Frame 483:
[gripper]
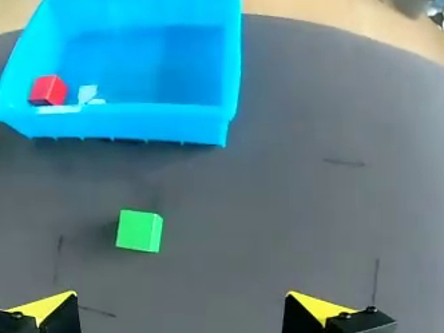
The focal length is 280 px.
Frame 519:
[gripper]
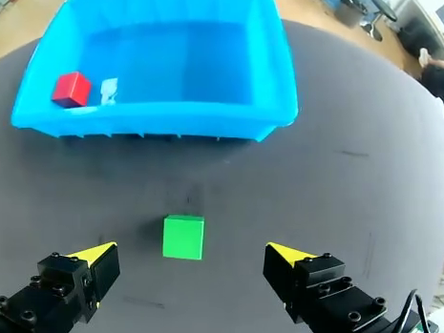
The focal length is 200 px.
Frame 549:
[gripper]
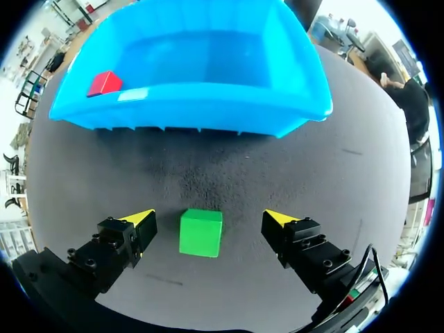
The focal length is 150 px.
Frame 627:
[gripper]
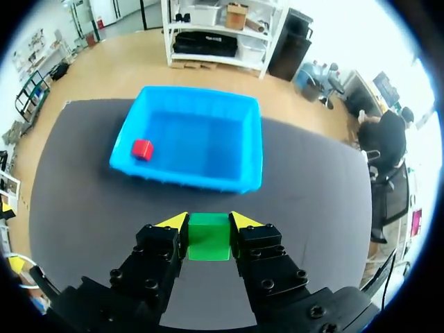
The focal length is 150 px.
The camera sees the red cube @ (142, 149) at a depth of twenty-three centimetres.
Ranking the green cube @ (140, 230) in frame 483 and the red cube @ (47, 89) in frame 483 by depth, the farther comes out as the red cube.
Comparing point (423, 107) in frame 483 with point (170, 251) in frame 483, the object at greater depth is point (423, 107) in frame 483.
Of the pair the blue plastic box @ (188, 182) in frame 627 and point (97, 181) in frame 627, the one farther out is point (97, 181) in frame 627.
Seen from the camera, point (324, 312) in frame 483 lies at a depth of eight centimetres.
